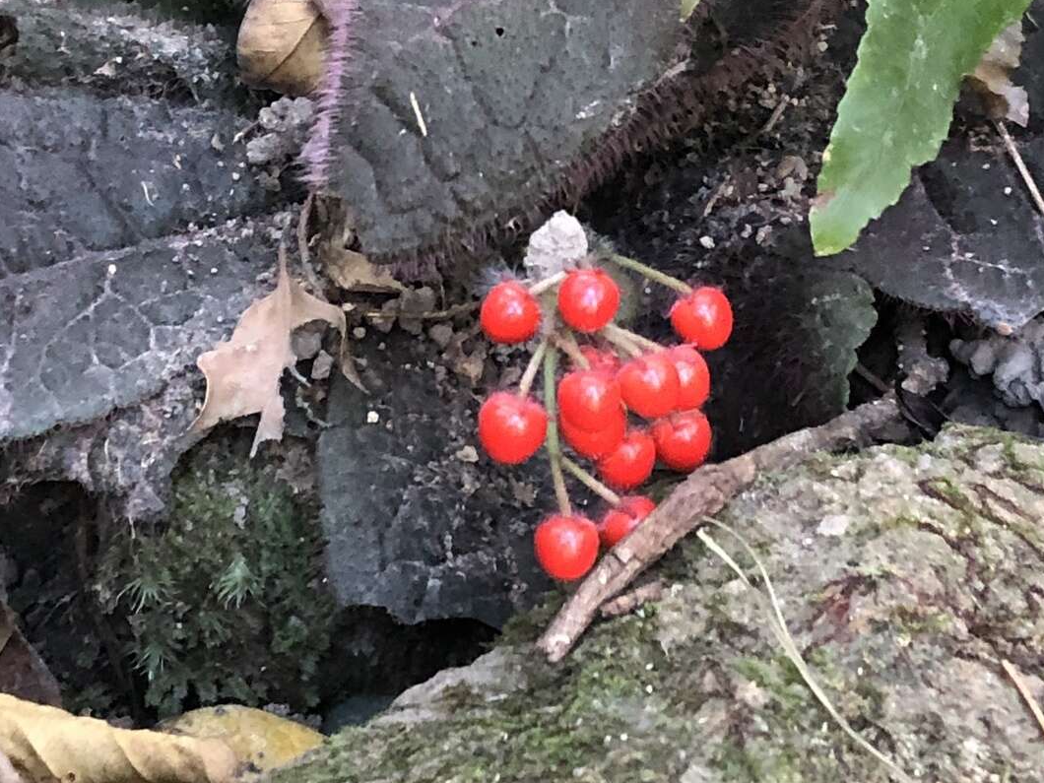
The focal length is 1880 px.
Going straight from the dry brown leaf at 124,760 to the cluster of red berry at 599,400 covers 0.095 m.
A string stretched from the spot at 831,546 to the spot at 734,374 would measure 0.058 m.
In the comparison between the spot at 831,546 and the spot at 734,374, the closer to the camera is the spot at 831,546.
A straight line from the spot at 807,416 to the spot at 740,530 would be 0.041 m long.
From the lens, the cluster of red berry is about 0.264 m away.
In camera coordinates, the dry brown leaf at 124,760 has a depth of 0.288 m.
